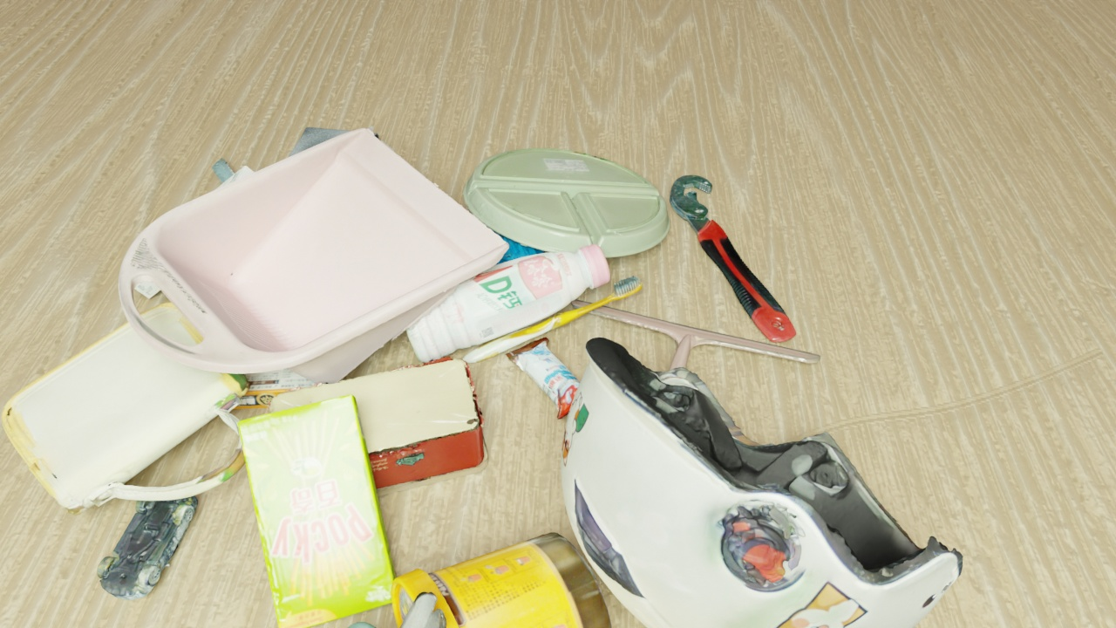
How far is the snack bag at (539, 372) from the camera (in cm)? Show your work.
Endpoints: (514, 350), (567, 414)
Real size ≈ 7.6 cm
Size in pixels = √((567 − 514)² + (414 − 350)²) = 83 px
Focal length ≈ 800 px
Depth = focal length × real size ÷ size in pixels = 800 × 7.6 ÷ 83 = 73.3 cm
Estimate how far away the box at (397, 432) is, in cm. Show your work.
Endpoints: (269, 410), (468, 368)
Real size ≈ 16.8 cm
Size in pixels = √((468 − 269)² + (410 − 368)²) = 203 px
Depth = focal length × real size ÷ size in pixels = 800 × 16.8 ÷ 203 = 66.2 cm
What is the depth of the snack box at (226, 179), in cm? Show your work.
Endpoints: (246, 165), (144, 297)
Real size ≈ 16.8 cm
Size in pixels = √((246 − 144)² + (297 − 165)²) = 167 px
Depth = focal length × real size ÷ size in pixels = 800 × 16.8 ÷ 167 = 80.5 cm
